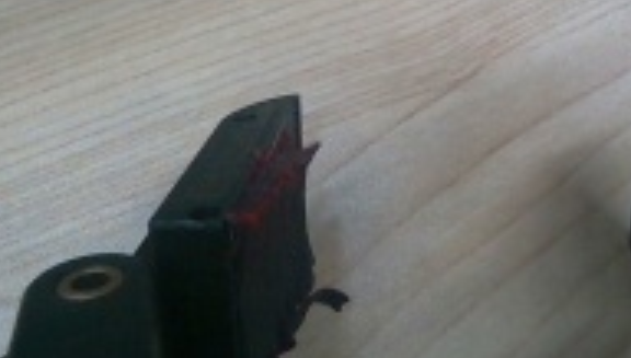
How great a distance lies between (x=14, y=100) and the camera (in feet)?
0.411

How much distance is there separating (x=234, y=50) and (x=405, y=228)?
4.4 cm

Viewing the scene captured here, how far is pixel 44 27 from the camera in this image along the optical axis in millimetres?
132

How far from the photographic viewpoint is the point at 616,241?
0.104 meters

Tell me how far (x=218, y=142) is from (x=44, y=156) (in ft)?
0.151

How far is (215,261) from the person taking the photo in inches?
2.79

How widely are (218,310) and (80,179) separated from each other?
54 millimetres

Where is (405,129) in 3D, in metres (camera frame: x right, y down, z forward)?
(0.015, -0.008, 0.116)

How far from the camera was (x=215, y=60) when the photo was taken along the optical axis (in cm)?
12.5

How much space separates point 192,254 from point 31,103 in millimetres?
67

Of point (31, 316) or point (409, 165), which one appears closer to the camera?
point (31, 316)

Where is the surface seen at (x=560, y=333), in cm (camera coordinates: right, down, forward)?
(3.5, 2.2, 9.9)

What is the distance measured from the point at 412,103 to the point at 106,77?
0.052 m

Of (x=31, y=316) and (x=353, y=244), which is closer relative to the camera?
(x=31, y=316)

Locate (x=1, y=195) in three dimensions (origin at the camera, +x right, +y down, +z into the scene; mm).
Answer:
(-48, 2, 117)

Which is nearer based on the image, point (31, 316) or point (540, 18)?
point (31, 316)

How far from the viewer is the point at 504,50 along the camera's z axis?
12.0 centimetres

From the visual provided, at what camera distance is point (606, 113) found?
0.371 ft

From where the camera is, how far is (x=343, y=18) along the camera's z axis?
0.127 m

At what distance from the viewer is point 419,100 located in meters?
0.118

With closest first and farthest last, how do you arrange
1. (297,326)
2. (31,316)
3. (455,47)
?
1. (31,316)
2. (297,326)
3. (455,47)

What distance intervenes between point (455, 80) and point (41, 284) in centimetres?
7.3

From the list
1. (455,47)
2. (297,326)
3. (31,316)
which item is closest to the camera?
(31,316)
